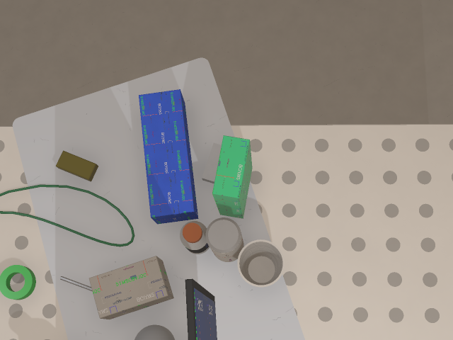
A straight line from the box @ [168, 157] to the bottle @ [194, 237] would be 0.14 meters long.
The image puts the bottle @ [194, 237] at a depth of 1.05 meters.
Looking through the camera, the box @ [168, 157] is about 1.11 meters away.
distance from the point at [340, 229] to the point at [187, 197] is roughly 0.26 meters
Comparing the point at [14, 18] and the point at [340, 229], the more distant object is the point at [14, 18].
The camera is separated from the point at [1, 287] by 1.13 meters.
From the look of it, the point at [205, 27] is 2.23 meters from the camera.
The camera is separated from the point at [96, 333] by 1.12 meters.
